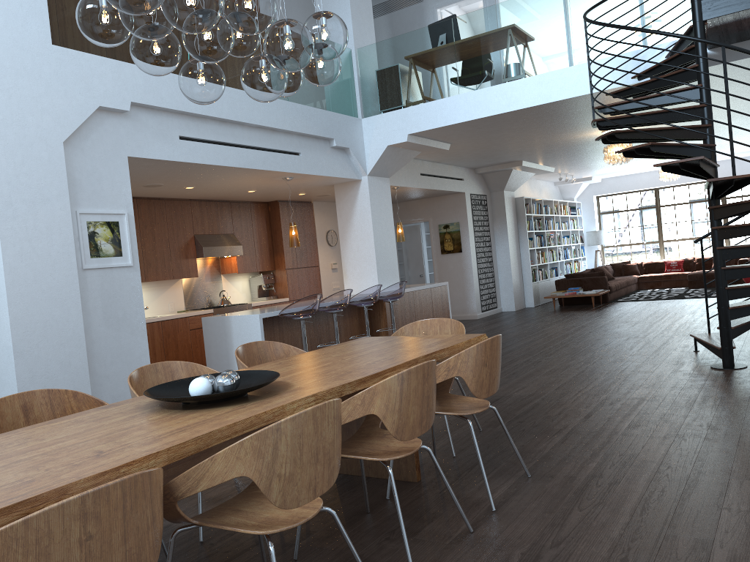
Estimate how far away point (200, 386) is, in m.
2.761
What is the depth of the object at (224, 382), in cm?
283.7
